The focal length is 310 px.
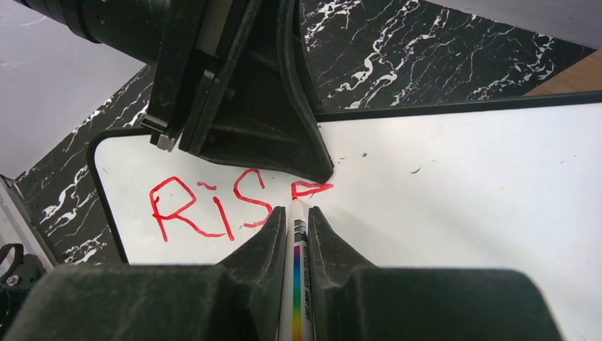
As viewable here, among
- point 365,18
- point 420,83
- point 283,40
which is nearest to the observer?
point 283,40

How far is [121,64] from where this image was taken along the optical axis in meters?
0.607

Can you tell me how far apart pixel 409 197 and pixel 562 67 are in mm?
414

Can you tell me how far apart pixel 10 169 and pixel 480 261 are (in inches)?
30.30

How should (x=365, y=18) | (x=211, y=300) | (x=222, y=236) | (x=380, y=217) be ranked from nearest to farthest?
1. (x=211, y=300)
2. (x=380, y=217)
3. (x=222, y=236)
4. (x=365, y=18)

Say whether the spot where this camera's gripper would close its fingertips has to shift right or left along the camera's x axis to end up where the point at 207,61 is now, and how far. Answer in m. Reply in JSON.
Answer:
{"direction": "left", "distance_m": 0.029}

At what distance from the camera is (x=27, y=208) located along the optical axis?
511 mm

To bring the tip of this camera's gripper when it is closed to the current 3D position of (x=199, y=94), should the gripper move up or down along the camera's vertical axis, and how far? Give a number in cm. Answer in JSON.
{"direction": "up", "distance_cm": 5.1}

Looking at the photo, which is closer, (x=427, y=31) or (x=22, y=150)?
(x=427, y=31)

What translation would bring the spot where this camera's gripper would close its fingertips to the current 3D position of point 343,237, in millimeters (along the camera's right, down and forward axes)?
(35, 23, 48)

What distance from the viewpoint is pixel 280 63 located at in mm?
120

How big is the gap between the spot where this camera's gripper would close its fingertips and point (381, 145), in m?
0.069

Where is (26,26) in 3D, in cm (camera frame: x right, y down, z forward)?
(-43.7, -23.4, 48.5)

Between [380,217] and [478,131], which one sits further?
[380,217]

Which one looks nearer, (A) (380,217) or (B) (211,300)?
(B) (211,300)

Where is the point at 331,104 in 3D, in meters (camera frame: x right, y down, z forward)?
(0.047, -0.106, 0.475)

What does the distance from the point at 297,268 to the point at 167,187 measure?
5.47 inches

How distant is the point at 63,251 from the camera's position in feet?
1.497

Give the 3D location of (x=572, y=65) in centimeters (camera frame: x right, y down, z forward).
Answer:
(37.4, -15.0, 42.0)

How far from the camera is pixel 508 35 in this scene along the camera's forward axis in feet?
1.526

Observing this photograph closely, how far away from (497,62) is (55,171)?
2.442ft

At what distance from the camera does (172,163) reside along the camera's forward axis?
20.4 cm

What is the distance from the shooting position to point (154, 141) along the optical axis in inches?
5.42

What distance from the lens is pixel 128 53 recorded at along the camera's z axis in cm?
13.1

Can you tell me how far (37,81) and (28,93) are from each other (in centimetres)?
2.6

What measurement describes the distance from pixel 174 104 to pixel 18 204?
586mm

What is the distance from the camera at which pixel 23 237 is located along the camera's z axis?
486mm
